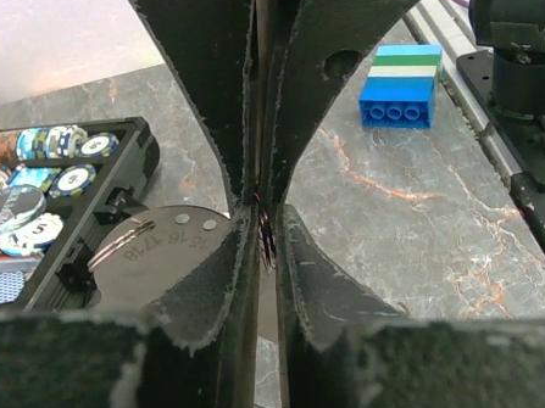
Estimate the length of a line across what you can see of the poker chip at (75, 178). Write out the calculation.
True size ≈ 3.9 cm
Edges: (56, 197), (89, 165)
Size in the image = sqrt((89 - 56)^2 + (197 - 165)^2) = 46 px
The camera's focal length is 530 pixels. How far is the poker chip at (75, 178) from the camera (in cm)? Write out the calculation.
Distance = focal length * true size / size in the image = 530 * 3.9 / 46 = 44.9 cm
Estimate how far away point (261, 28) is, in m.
0.099
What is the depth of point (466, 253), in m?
0.373
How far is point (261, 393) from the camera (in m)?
0.328
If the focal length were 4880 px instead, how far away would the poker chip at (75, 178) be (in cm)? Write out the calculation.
Distance = focal length * true size / size in the image = 4880 * 3.9 / 46 = 413.7 cm
